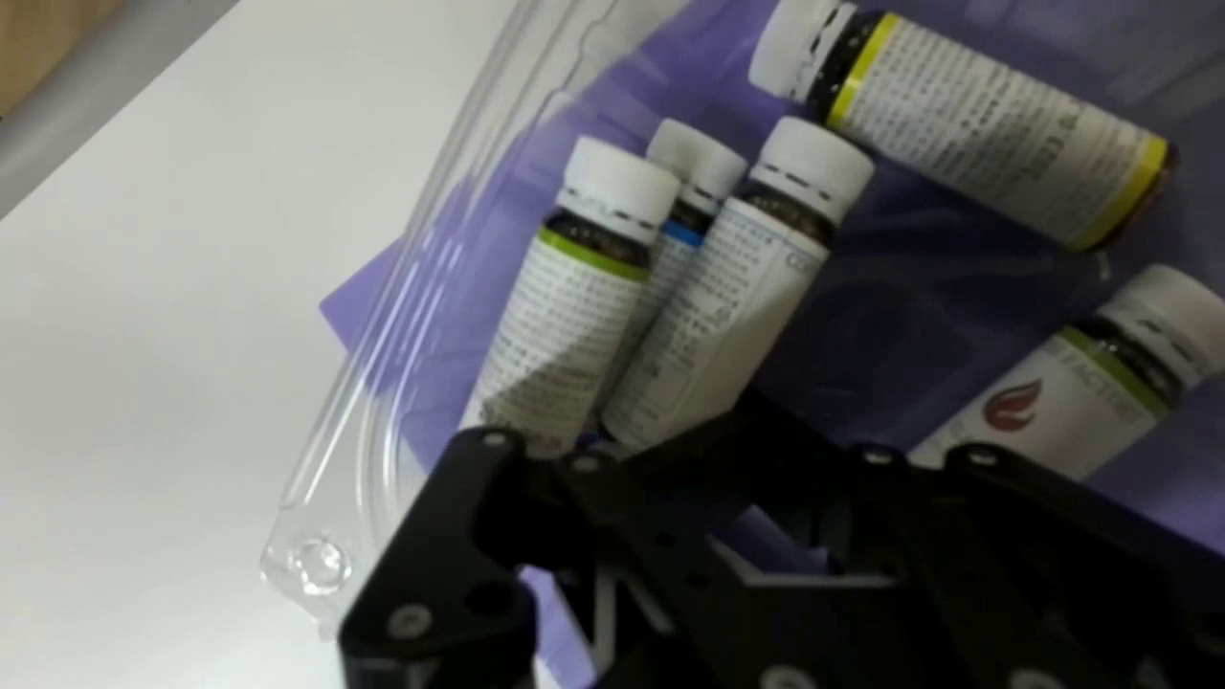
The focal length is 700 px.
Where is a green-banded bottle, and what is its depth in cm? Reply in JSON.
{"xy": [564, 316], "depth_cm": 13.0}
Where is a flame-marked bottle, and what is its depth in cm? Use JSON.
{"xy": [1054, 411], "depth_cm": 12.7}
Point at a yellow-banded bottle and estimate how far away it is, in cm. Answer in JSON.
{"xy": [1000, 134], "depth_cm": 12.4}
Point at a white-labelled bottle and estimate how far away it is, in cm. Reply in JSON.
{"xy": [728, 316], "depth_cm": 13.5}
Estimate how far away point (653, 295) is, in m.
0.142
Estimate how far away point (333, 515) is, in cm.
21.2
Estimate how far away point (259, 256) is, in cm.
20.6
